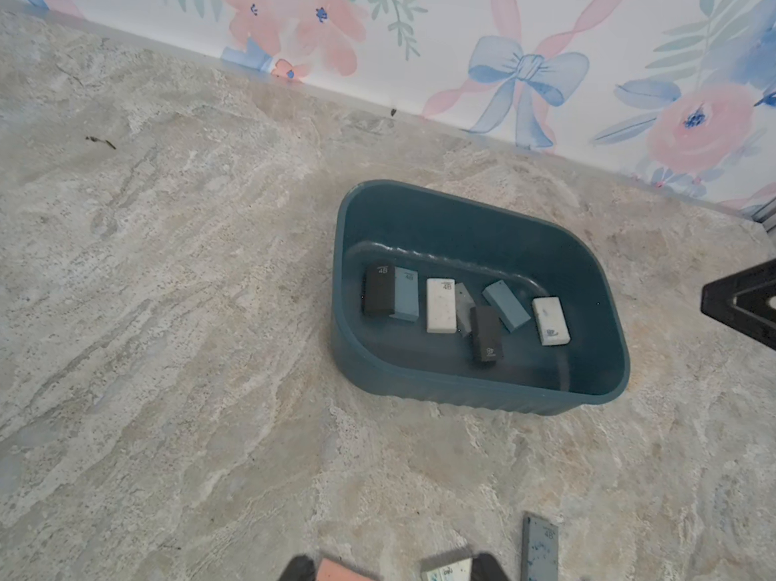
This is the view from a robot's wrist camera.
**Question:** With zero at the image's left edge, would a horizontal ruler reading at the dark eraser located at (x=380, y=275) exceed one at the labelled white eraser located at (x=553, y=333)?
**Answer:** No.

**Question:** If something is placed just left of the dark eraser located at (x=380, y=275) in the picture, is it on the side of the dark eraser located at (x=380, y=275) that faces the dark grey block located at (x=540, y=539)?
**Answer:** No.

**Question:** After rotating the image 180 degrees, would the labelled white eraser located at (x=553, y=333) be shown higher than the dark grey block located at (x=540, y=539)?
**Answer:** No.

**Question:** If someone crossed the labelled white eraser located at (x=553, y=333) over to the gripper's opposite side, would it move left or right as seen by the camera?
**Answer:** Left.

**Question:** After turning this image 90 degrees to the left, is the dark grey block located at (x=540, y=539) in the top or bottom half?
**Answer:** Top.

